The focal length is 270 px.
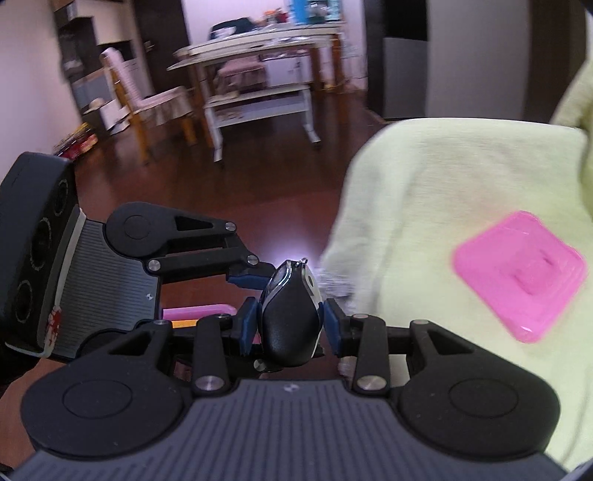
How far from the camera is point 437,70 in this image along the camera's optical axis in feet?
4.069

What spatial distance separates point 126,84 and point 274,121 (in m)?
1.140

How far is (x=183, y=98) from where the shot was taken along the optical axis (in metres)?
1.600

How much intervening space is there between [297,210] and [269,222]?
0.129 metres

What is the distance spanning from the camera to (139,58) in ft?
10.028

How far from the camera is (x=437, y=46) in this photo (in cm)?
113.7

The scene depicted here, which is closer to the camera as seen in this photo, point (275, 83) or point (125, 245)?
point (125, 245)

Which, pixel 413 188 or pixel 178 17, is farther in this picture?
pixel 178 17

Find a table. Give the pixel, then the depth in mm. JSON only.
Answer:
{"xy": [259, 48], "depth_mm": 1159}

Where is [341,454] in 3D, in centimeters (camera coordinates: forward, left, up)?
(3.7, -0.9, -3.8)

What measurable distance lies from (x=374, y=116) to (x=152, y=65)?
11.687 feet

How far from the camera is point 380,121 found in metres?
1.522

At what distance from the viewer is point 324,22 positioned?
4.627 feet

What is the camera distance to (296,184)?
1.278 m

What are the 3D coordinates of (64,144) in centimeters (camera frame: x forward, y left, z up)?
(206.2, 239.5, 98.5)

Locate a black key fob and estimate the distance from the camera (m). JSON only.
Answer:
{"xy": [289, 322], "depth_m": 0.123}

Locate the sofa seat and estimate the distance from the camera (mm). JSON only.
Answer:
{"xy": [426, 207], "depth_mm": 328}

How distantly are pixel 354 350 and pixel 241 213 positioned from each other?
3.632ft

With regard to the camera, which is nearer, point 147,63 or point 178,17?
point 178,17

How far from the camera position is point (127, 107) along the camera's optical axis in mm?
1486
